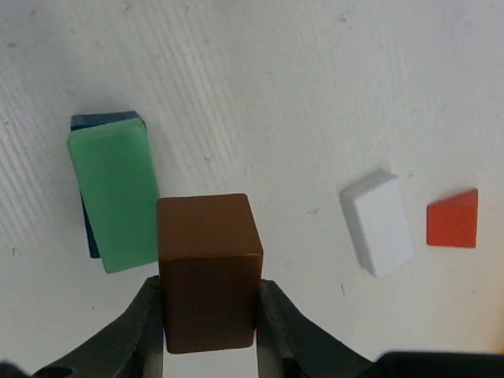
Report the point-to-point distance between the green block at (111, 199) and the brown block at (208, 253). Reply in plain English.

They're about 6.6 cm apart.

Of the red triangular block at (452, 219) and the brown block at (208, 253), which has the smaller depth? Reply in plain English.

The brown block is nearer.

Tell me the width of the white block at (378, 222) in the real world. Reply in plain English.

Somewhere near 3.3 cm.

